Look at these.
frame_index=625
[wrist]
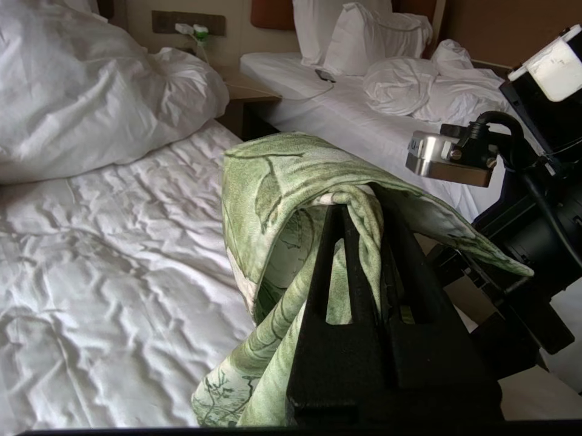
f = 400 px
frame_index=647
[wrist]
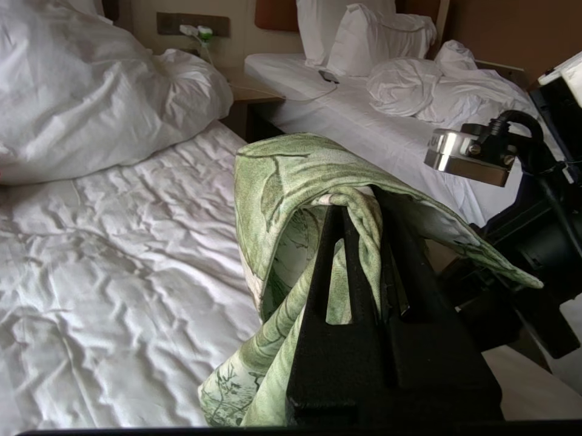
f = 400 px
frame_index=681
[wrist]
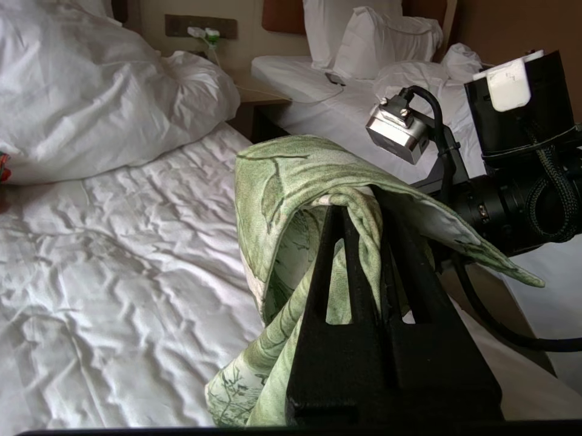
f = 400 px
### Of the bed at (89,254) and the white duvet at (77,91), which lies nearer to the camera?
bed

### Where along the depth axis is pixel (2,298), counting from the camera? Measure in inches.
23.8

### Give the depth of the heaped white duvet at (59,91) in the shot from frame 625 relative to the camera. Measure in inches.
32.6

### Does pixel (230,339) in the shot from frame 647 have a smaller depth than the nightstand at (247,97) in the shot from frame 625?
yes

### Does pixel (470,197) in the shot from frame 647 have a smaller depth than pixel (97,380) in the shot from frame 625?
no

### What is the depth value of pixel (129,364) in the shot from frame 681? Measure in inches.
21.1

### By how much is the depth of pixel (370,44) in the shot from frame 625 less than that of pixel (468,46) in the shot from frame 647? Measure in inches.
13.6

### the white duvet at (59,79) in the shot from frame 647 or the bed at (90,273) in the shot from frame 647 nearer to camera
bed

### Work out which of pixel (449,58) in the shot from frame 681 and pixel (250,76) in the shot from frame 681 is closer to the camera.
pixel (449,58) in the shot from frame 681

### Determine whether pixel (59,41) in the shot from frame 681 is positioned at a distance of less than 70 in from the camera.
yes

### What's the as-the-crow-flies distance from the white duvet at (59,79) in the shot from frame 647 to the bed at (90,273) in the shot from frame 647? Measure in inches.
17.0

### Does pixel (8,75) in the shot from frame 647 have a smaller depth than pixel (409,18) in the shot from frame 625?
yes

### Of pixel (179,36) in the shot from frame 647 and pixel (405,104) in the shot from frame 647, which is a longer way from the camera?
pixel (179,36) in the shot from frame 647

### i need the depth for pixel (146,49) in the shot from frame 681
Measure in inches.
41.3

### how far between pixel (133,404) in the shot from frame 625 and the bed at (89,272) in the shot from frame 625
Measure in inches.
10.0

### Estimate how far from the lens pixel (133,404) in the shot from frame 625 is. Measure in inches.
19.2

